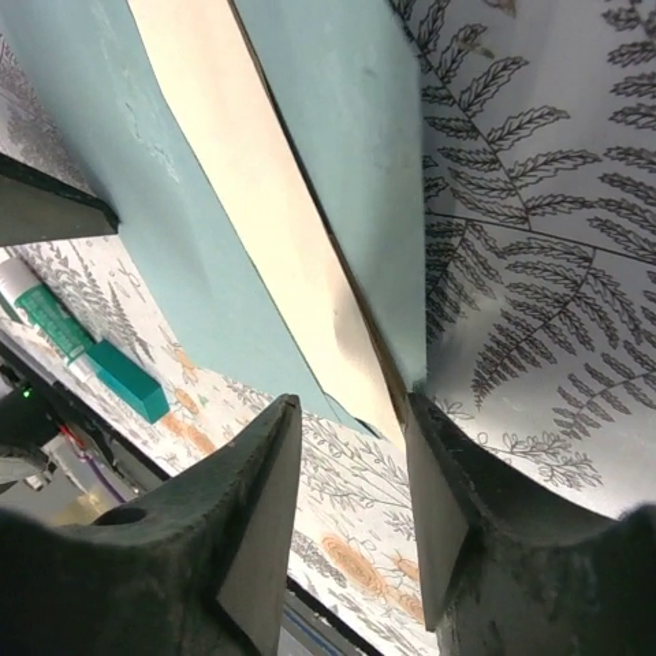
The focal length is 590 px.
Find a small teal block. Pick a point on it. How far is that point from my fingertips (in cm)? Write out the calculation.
Where the fingertips would meet: at (352, 407), depth ~ 14.9 cm
Small teal block: at (134, 386), depth ~ 31.3 cm
Forward = object depth - fingertip depth = 31.3 - 14.9 = 16.4 cm
Right of the fingertips ~ -11.7 cm
Down from the fingertips ~ 0.9 cm
Distance = sqrt(forward**2 + right**2 + down**2) = sqrt(16.4**2 + (-11.7)**2 + 0.9**2) = 20.2 cm
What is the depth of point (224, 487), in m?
0.086
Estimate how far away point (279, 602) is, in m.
0.115
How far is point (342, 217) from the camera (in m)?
0.131
